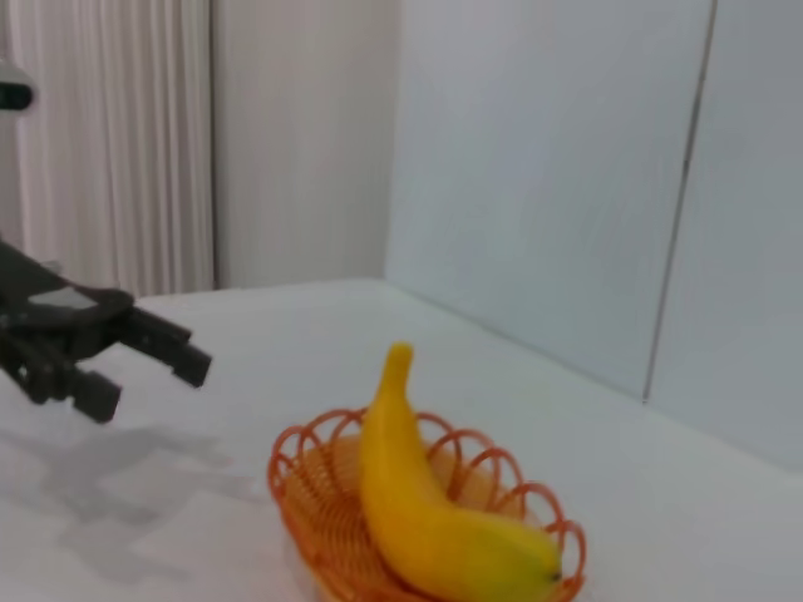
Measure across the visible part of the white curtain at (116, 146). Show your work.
Physical size: about 40.3 cm
Edges: (17, 149), (209, 145)
Apparent size = sqrt((209 - 17)^2 + (149 - 145)^2) = 192 px
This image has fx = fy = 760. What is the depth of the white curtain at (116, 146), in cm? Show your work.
Distance = focal length * physical size / apparent size = 760 * 40.3 / 192 = 159.5 cm
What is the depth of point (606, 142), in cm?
63.8
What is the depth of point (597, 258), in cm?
65.5
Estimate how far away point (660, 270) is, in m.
0.61
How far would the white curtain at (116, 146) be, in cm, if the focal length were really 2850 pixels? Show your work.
Distance = focal length * physical size / apparent size = 2850 * 40.3 / 192 = 598.2 cm
